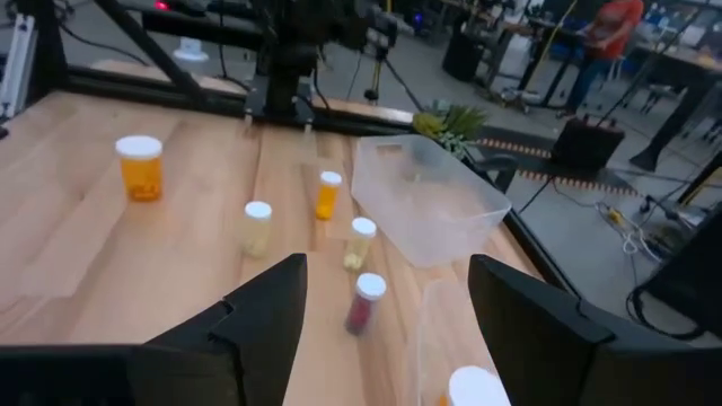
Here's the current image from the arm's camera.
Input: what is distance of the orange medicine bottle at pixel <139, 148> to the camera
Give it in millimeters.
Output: around 394 millimeters
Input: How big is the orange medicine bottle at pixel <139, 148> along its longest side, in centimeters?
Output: around 7.3 centimeters
